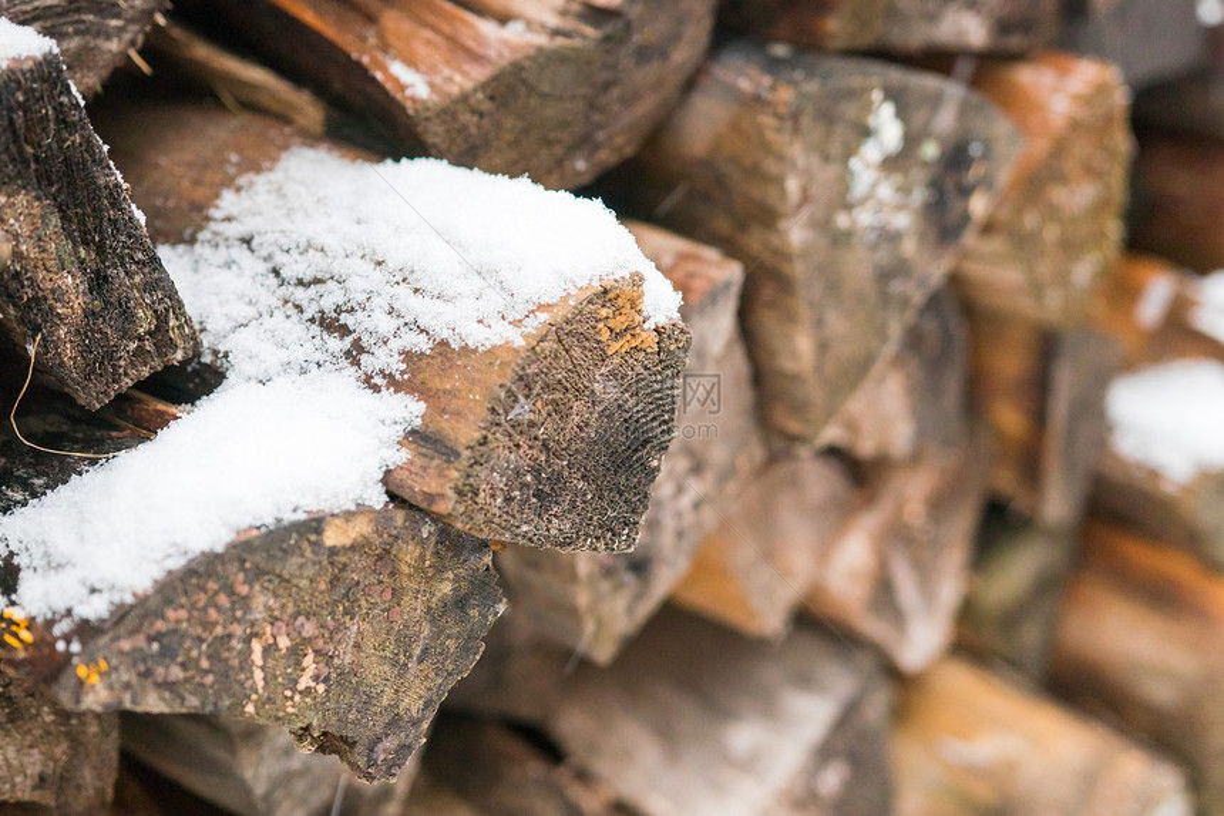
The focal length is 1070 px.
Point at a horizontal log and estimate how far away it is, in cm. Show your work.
Location: (468, 396)
Opposite edges: (110, 118), (648, 494)
Size in the image = sqrt((648 - 110)**2 + (494 - 118)**2) = 656 px
Actual size ~ 25.0 cm
Depth = focal length * actual size / size in the image = 1070 * 25.0 / 656 = 40.8 cm
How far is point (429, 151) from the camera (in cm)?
49.5
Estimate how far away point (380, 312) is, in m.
0.419
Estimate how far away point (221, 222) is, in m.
0.471
